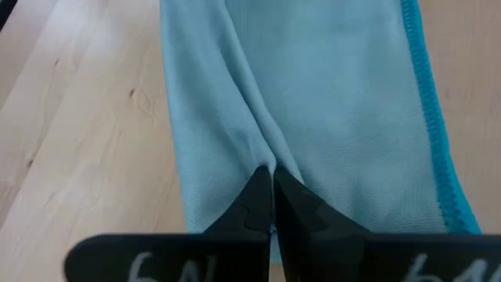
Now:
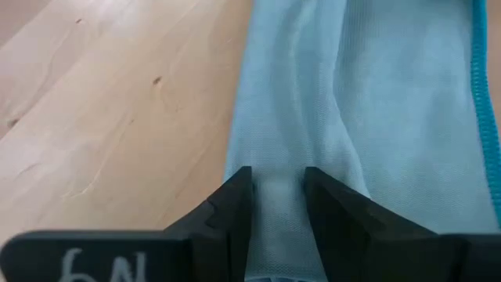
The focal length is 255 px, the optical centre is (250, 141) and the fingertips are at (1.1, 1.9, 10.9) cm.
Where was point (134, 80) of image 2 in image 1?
[113, 98]
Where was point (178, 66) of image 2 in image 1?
[146, 72]
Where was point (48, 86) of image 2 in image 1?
[48, 125]
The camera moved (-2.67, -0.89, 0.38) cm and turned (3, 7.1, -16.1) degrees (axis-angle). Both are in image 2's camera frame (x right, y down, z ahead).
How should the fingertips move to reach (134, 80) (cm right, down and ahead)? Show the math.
Match in image 1: (113, 98)
Lens distortion: small
Corrected for the turn = (113, 98) rotated by (-3, -7.1, 16.1) degrees = (89, 66)
Parallax in x = 89 - 134 = -45 px
Pixels from centre = 89 - 250 = -161 px
Depth = (focal length * move right - pixels from centre * move ahead) / parallax = (255 * (-2.67) - (-161) * 0.38) / (-45) = (-680.85 - (-61.18)) / (-45) = -619.67 / (-45) = 13.8 cm
Right of the camera = (x - centre x) * depth / focal length = (134 - 250) * 13.8 / 255 = -6.3 cm
Down from the camera = (y - centre y) * depth / focal length = (80 - 141) * 13.8 / 255 = -3.3 cm
Offset = (right, down, depth) - fingertips = (-6.3, -3.3, 13.8) - (1.1, 1.9, 10.9) = (-7.4, -5.2, 2.9) cm
Between the fingers? no
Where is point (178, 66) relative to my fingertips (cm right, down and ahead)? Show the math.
Match in image 1: (146, 72)
Lens distortion: small
Corrected for the turn = (146, 72) rotated by (-3, -7.1, 16.1) degrees = (132, 51)
Parallax in x = 132 - 178 = -46 px
Pixels from centre = 132 - 250 = -118 px
Depth = (focal length * move right - pixels from centre * move ahead) / parallax = (255 * (-2.67) - (-118) * 0.38) / (-46) = (-680.85 - (-44.84)) / (-46) = -636.01 / (-46) = 13.8 cm
Right of the camera = (x - centre x) * depth / focal length = (178 - 250) * 13.8 / 255 = -3.9 cm
Down from the camera = (y - centre y) * depth / focal length = (66 - 141) * 13.8 / 255 = -4.1 cm
Offset = (right, down, depth) - fingertips = (-3.9, -4.1, 13.8) - (1.1, 1.9, 10.9) = (-5.0, -6.0, 2.9) cm
Between the fingers? no
